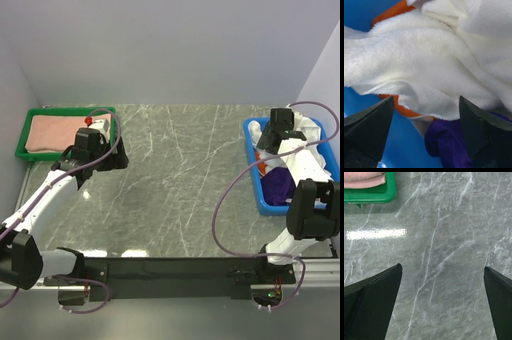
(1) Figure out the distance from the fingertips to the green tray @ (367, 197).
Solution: My estimate: 156 mm.
